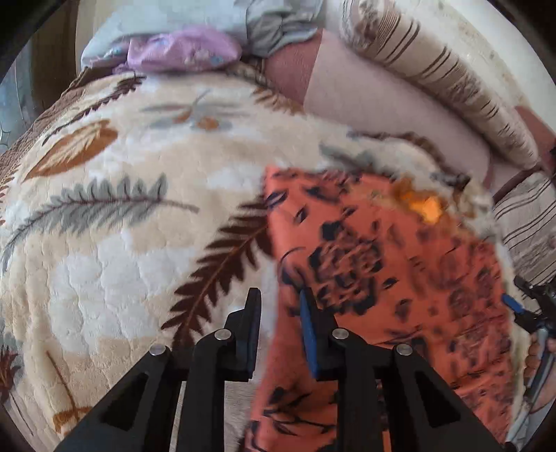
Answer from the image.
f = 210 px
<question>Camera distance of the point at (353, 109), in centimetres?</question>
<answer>36.6 centimetres from the camera.</answer>
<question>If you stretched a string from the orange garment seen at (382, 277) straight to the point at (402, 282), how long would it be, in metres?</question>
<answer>It's about 0.027 metres.</answer>
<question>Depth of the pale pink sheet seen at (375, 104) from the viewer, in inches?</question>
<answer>It's 13.9 inches away.</answer>
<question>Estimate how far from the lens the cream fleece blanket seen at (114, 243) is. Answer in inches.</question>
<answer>I'd say 5.2 inches.</answer>
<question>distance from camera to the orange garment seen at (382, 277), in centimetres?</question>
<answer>Somewhere near 16.1 centimetres.</answer>
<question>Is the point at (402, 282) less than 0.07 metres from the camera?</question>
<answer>No.</answer>
